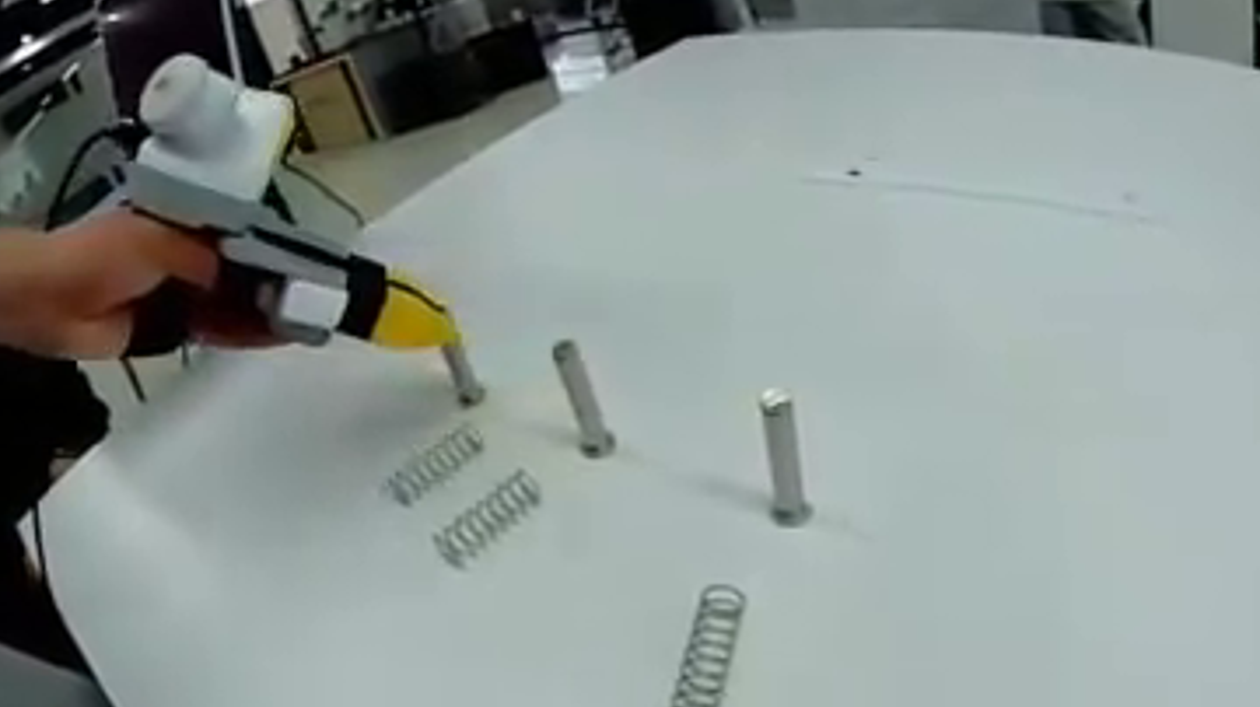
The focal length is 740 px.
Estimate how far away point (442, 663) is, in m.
0.28
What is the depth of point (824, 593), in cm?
25.7
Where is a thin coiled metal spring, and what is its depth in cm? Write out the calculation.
Pixel: (432, 463)
Edges: (389, 495), (479, 435)
Size in the image = sqrt((479 - 389)**2 + (495 - 435)**2) = 108 px
True size ~ 5.8 cm
Distance = focal length * true size / size in the image = 740 * 5.8 / 108 = 39.7 cm
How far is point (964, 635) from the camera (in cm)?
22.5
